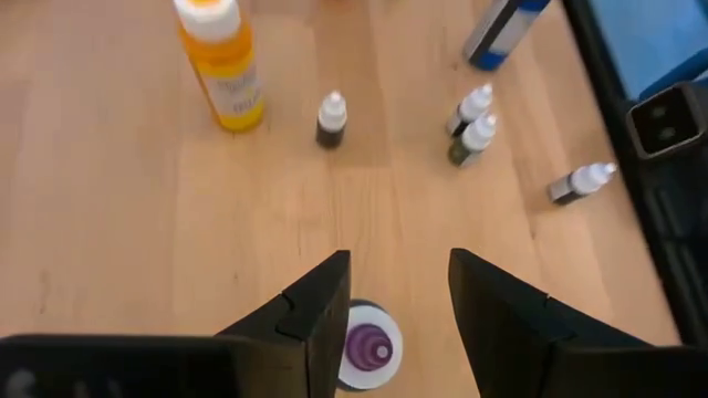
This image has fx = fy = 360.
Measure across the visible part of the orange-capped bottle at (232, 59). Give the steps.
Real size ~ 3.1 cm
Opposite edges: (195, 68), (253, 55)
Apparent size = sqrt((253 - 195)**2 + (68 - 55)**2) = 59 px
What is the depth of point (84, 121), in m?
0.234
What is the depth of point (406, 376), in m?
0.214
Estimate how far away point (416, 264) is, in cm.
23.9
